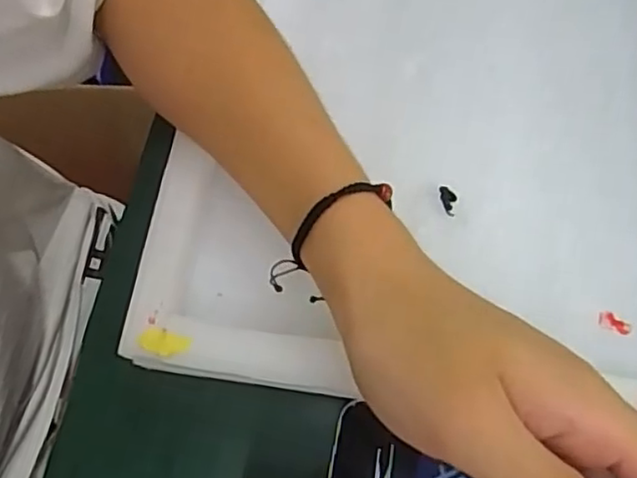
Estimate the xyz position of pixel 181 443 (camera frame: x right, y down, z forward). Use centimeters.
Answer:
(-6.7, 9.8, 33.2)

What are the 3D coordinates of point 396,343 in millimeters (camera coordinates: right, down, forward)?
(27, 34, 221)

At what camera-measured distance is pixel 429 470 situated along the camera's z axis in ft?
0.847

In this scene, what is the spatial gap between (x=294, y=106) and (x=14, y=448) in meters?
0.362

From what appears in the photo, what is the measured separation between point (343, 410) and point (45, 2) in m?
0.246

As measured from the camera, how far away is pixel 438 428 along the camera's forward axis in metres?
0.206

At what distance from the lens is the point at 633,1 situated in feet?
1.192

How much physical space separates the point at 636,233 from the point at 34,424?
1.450 ft

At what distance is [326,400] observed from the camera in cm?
33.3

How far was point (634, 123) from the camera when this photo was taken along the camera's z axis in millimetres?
353

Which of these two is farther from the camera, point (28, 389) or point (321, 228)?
point (28, 389)

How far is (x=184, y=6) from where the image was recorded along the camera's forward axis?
286 millimetres

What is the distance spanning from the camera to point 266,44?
288 mm

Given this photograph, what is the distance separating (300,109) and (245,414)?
15.8cm

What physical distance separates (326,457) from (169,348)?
0.312 feet

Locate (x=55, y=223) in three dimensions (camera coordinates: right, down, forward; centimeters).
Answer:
(-21.2, -1.6, 52.2)

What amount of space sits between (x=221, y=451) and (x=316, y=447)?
0.154 ft

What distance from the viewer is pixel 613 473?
0.216m

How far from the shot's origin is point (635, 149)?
34.9cm
